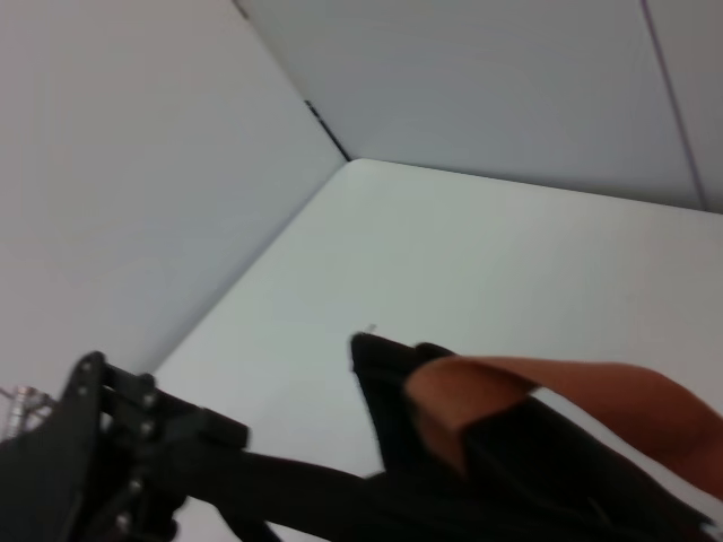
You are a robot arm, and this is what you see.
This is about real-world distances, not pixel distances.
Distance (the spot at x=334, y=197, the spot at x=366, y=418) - 311 mm
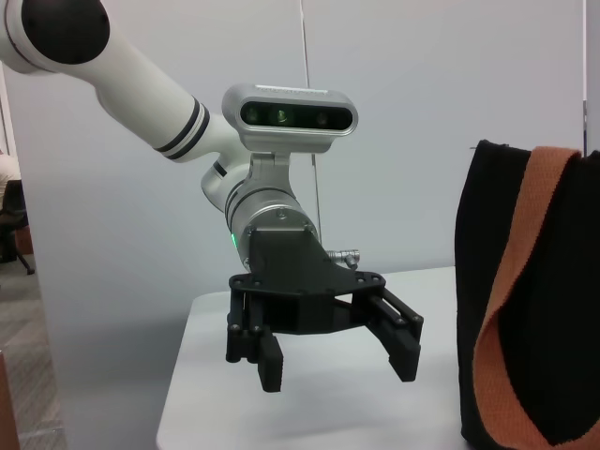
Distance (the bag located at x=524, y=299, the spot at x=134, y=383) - 663 mm
